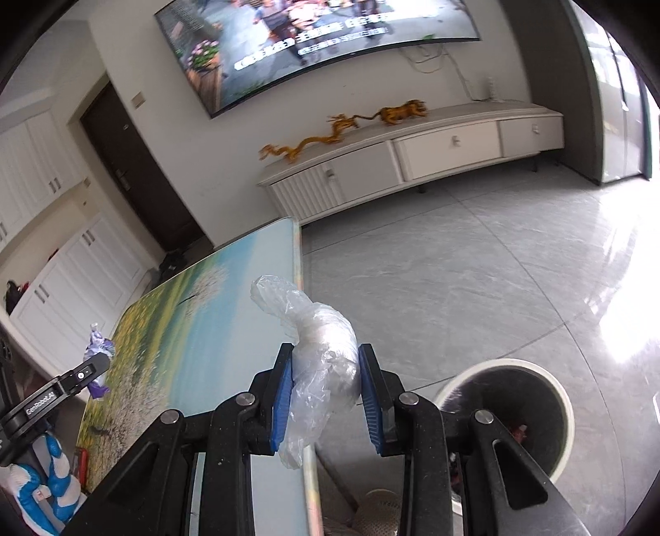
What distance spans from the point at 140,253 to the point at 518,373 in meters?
2.81

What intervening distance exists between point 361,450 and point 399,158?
1134 mm

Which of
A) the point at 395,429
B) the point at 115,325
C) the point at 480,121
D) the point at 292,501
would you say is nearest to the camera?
the point at 395,429

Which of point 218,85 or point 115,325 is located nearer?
point 218,85

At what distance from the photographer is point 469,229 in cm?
92.1

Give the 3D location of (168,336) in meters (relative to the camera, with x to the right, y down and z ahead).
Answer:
(-0.268, 0.084, 0.370)

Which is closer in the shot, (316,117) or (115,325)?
(316,117)

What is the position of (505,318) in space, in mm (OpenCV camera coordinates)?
(532, 92, 611)

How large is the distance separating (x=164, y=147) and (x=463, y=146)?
1.64 meters

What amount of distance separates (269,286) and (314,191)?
106.2 cm

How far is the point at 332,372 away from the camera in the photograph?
0.10 metres

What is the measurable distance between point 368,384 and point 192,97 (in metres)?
1.54

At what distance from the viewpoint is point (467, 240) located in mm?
881

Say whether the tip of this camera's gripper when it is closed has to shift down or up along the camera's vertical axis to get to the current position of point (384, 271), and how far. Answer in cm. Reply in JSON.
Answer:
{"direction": "up", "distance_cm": 9.7}

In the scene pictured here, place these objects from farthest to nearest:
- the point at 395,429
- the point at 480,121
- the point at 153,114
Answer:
the point at 153,114, the point at 480,121, the point at 395,429

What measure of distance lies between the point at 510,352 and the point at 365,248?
729 millimetres

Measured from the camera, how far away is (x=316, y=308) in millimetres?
122

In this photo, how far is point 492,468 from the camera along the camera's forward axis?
42 mm

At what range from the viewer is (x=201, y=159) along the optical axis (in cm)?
120.1

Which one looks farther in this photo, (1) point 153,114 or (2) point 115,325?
(2) point 115,325

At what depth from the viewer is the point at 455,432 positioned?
2.48 inches

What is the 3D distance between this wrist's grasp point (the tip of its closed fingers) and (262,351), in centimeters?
15.7

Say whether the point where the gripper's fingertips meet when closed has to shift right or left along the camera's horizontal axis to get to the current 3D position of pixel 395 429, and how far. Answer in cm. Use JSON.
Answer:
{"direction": "right", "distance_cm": 2.1}

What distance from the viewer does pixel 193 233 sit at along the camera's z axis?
7.184 ft

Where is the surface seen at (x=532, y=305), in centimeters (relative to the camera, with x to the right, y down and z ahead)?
(63.7, 5.7, 58.9)

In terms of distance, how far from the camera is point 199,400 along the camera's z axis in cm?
24.8

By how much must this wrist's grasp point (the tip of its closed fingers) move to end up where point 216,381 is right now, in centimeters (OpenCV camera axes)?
(-12.6, 7.2, 12.9)
